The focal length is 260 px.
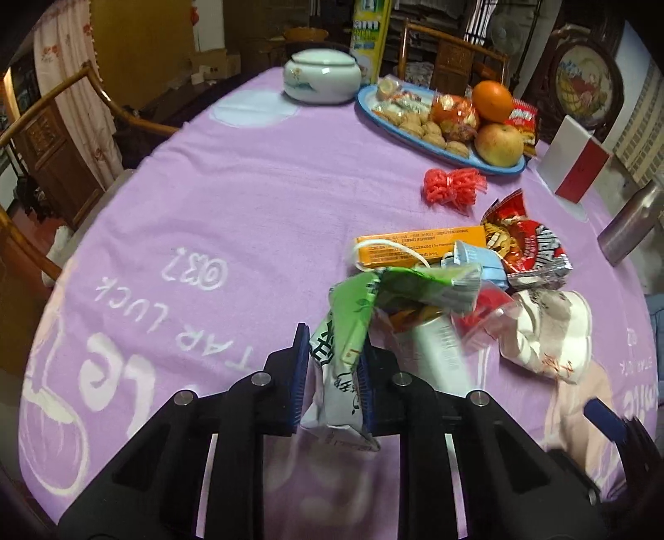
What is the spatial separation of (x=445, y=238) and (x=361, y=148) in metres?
0.18

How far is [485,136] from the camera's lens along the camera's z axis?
0.30 m

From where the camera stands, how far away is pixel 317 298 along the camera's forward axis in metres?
0.18

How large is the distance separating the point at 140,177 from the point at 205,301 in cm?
20.2

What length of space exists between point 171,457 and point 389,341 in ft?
0.47

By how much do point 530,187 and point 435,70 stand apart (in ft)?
3.28

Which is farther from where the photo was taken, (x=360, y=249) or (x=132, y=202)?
(x=132, y=202)

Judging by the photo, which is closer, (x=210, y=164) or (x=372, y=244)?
(x=372, y=244)

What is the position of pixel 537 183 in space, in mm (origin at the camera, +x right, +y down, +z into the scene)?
(364, -146, 329)

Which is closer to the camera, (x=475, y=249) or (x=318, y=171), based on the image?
(x=475, y=249)

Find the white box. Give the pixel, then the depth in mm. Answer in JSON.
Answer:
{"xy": [440, 353], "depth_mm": 109}

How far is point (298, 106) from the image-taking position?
358mm

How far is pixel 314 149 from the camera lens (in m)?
0.28

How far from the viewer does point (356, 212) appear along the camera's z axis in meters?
0.23

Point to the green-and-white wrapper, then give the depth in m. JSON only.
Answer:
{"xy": [345, 353], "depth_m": 0.080}

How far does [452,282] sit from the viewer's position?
0.09m

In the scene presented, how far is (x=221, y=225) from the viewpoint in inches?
8.19

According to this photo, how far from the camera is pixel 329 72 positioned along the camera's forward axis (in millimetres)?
320

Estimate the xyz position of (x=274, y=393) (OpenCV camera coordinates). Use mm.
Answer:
(-18, 40, 73)
